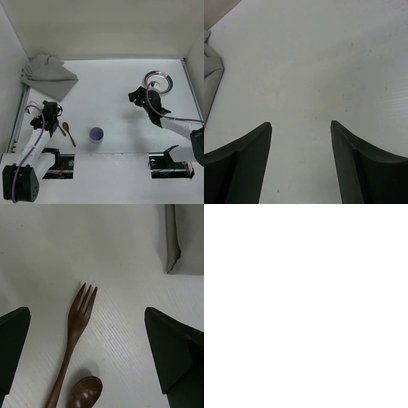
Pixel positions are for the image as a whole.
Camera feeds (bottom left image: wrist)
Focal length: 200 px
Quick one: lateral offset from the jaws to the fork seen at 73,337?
From here, 20 mm left.
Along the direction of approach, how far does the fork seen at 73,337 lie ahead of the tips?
13 mm forward.
